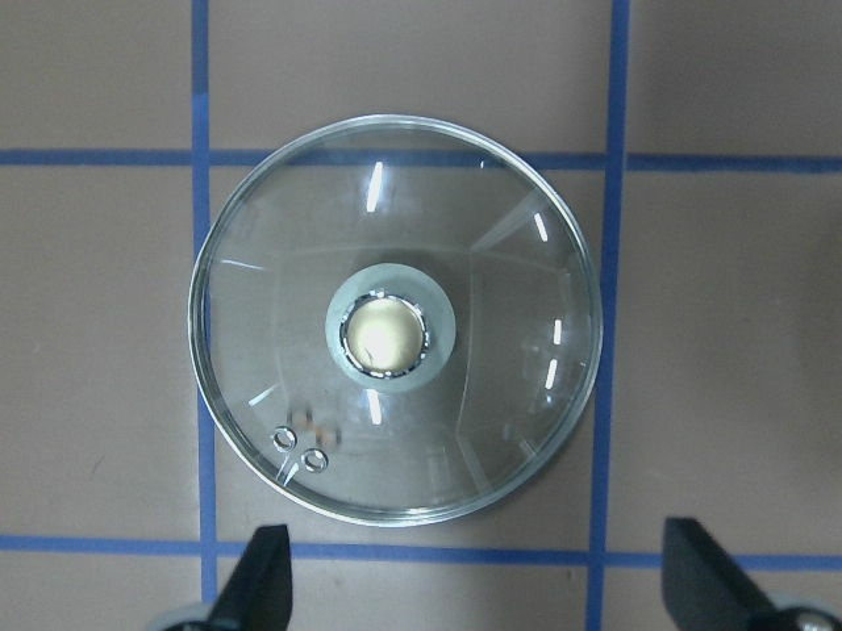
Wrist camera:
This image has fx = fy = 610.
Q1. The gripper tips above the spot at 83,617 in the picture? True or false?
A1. true

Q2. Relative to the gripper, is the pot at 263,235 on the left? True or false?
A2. true

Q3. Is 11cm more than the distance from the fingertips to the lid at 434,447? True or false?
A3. false

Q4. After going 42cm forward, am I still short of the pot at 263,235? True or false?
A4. false

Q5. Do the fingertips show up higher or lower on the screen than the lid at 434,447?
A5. lower

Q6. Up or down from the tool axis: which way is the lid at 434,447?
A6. down

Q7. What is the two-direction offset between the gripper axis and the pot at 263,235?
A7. 10.4cm to the left, then 8.2cm up

